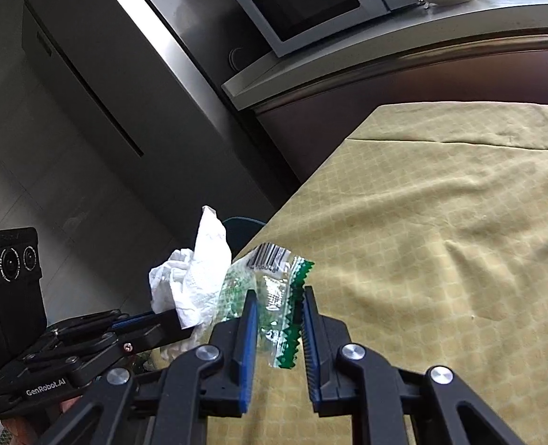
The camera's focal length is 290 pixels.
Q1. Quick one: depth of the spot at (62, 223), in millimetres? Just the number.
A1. 1182

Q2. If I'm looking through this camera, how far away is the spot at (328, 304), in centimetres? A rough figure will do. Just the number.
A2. 20

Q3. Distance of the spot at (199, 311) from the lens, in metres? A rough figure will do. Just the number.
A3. 0.15

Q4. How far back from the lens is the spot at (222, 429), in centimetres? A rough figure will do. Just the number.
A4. 17

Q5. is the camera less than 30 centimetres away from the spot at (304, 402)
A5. yes

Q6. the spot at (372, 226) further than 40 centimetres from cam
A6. no

